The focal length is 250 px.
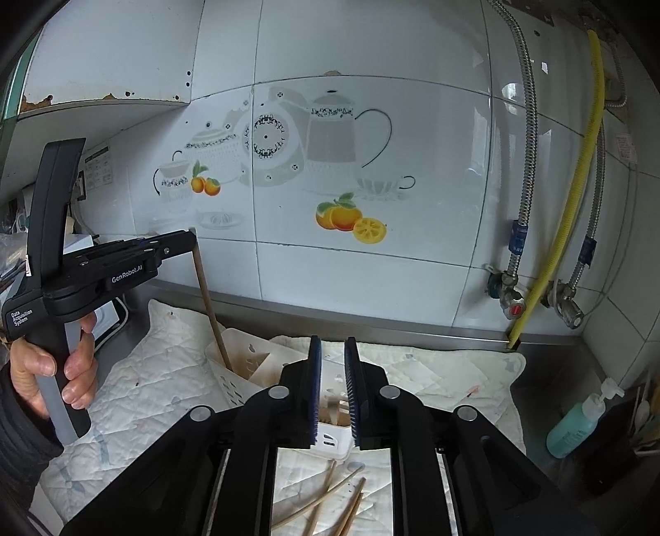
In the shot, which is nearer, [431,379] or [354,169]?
[354,169]

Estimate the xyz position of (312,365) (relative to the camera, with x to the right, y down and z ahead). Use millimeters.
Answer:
(-7, 34, 98)

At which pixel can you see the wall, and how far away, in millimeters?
[413,268], 358 millimeters

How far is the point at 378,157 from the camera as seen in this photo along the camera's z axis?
29.9cm

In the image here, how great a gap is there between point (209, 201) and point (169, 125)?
177 millimetres

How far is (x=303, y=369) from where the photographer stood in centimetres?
9.5

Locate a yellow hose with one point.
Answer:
(578, 186)

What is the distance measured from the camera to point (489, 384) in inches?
14.76

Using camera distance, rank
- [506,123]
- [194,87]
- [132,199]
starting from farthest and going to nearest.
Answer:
[132,199], [194,87], [506,123]

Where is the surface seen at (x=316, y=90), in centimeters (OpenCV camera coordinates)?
(-1.7, -25.4, 27.0)

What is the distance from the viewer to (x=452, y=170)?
0.925 feet

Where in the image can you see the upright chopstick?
(208, 301)

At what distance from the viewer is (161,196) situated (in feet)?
1.293

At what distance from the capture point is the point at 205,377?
0.405 meters

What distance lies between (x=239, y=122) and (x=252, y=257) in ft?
0.728

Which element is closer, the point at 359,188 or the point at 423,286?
the point at 359,188

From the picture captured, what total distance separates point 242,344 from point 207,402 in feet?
0.497

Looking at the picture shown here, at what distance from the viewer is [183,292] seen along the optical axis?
459mm

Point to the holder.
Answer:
(231, 371)

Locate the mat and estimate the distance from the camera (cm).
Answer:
(433,371), 38.3 cm

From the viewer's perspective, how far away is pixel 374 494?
0.239m

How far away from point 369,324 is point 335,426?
0.187 metres

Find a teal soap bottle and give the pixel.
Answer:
(578, 421)
